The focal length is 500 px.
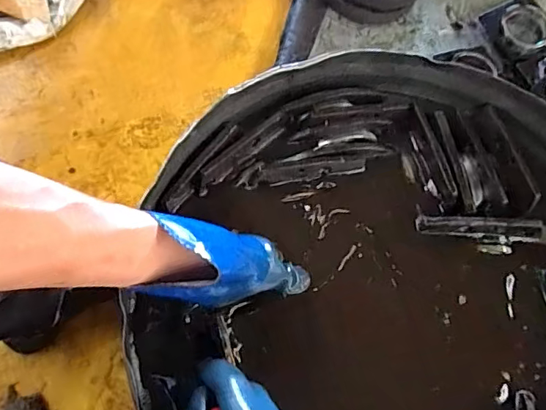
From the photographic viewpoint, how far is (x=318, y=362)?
518mm

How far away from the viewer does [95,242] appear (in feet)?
1.245

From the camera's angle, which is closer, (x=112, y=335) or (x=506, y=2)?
(x=112, y=335)

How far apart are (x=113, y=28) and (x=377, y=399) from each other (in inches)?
38.37

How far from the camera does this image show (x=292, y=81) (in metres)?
0.619

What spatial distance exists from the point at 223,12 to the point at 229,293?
0.889m

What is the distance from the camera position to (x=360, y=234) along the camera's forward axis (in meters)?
0.578

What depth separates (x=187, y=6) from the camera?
1.174 meters

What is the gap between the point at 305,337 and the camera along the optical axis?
529mm

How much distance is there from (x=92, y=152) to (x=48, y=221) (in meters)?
0.665

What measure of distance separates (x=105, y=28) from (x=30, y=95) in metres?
0.226

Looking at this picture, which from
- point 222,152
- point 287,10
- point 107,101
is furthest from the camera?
point 287,10

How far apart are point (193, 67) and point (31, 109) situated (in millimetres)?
345

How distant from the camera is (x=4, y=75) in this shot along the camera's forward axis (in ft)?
3.426

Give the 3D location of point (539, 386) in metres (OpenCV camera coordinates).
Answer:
(0.278, 0.190, 0.522)

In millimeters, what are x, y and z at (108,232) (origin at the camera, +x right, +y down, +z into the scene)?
(-130, 22, 386)

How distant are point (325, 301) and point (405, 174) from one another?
19.0 cm

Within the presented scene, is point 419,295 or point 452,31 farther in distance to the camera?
point 452,31

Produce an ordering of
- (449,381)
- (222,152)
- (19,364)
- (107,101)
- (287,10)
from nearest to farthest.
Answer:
(449,381) < (222,152) < (19,364) < (107,101) < (287,10)

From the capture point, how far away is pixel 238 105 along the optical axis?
59.5 cm

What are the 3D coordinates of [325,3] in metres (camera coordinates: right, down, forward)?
(0.119, -0.458, 1.151)

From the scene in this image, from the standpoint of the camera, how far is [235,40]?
1127 millimetres

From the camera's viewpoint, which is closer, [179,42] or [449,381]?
[449,381]
